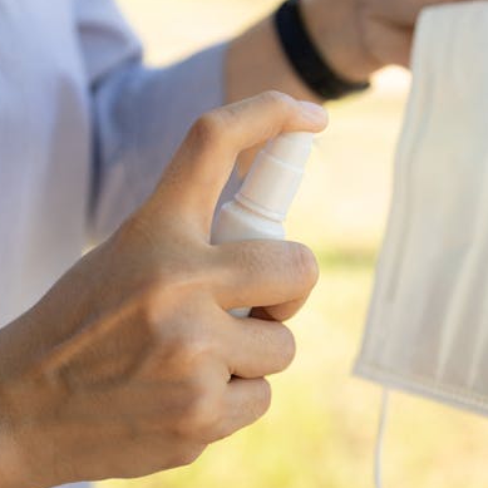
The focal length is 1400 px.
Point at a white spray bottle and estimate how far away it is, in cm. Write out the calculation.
Pixel: (265, 193)
Edges: (230, 311), (299, 132)
Size in the image = sqrt((299 - 230)^2 + (311 - 132)^2) = 192 px
Real size ≈ 7.0 cm
Distance = focal length * real size / size in the image = 1400 * 7.0 / 192 = 51.0 cm
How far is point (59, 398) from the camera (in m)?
0.483
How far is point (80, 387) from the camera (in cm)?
48.1
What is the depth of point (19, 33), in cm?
69.6
